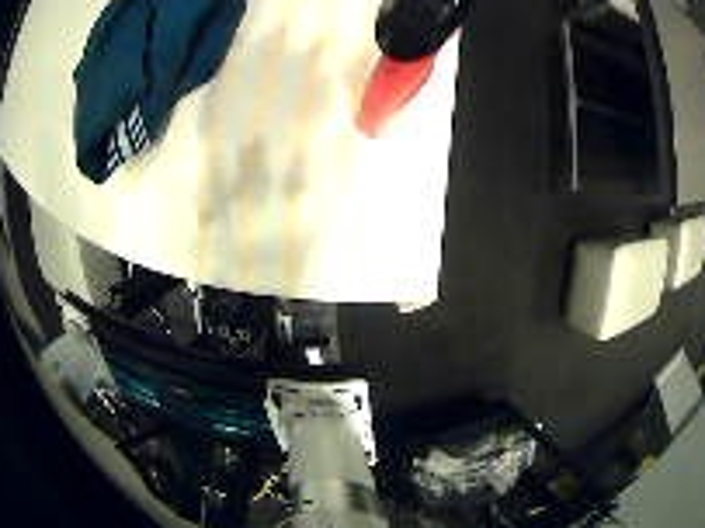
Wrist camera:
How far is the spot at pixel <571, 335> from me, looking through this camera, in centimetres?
Its depth is about 129.1 cm.

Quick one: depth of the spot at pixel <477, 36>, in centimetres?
Approximately 75.6 cm.

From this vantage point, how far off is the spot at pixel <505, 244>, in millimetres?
1077 mm.

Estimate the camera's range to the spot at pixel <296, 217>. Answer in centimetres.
That's 36.3 cm.

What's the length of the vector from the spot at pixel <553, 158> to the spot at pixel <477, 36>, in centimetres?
Best guess: 73.1 cm.

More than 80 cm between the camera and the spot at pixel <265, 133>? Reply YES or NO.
NO

